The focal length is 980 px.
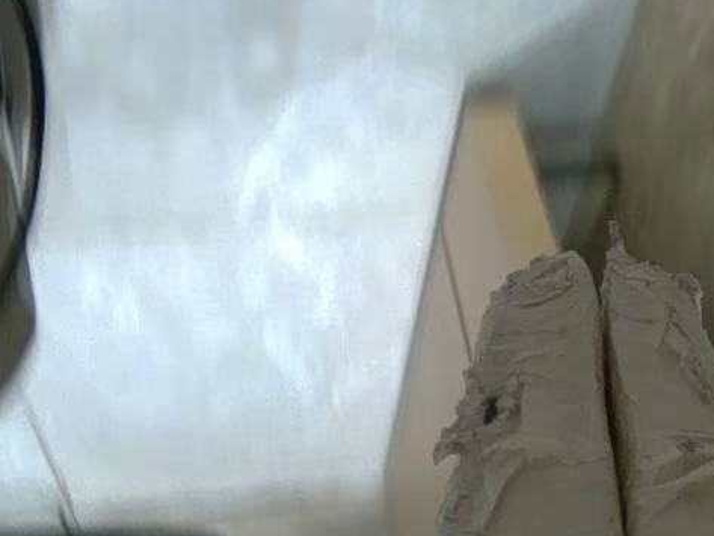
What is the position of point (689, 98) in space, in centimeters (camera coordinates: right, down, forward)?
(25.5, -13.1, 72.2)

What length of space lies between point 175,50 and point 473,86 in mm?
248

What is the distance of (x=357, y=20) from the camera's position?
0.788 metres

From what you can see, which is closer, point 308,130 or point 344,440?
point 308,130

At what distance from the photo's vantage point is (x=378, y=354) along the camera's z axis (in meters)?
1.117

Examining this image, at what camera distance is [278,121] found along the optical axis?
0.855 m

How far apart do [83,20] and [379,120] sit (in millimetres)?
248

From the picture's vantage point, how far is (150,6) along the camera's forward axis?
2.487ft

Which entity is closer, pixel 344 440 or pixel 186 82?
pixel 186 82

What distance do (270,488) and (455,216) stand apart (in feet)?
1.782

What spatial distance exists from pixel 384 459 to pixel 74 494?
38.3 cm

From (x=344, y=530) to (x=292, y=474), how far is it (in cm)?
18.9

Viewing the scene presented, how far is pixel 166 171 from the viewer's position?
87.6 centimetres

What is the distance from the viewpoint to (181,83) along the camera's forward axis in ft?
2.670

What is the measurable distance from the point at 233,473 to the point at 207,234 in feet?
1.384

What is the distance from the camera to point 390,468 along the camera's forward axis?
4.271 ft

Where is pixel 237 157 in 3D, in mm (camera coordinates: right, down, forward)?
(-99, -94, 876)

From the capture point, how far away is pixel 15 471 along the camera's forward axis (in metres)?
1.138

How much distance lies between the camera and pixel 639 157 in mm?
827

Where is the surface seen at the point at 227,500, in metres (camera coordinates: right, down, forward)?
(-0.166, 0.307, 1.291)
